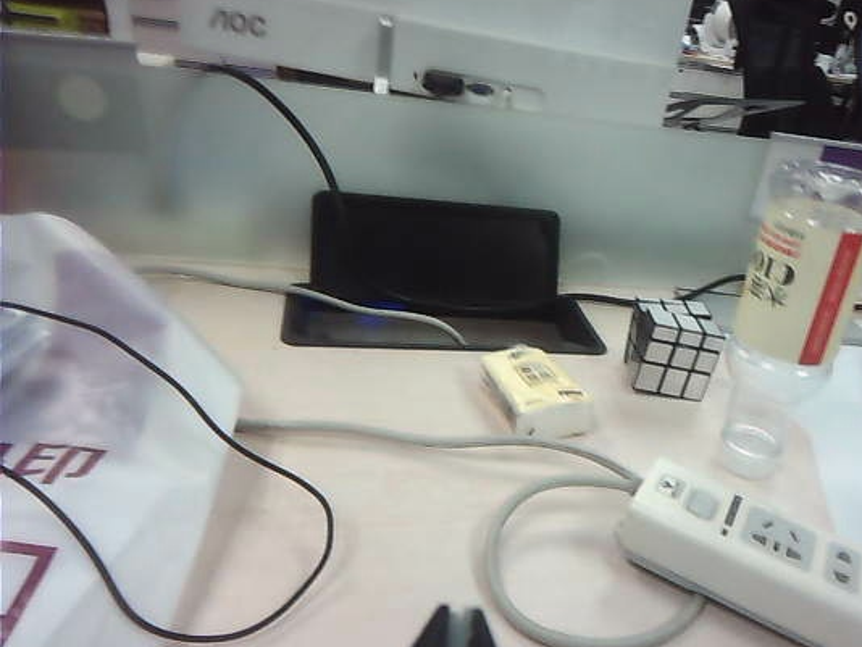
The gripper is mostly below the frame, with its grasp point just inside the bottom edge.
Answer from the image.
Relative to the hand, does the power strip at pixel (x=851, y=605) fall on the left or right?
Right.
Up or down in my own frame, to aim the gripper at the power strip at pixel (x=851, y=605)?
Down.
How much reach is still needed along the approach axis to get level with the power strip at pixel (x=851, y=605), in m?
About 0.173 m.
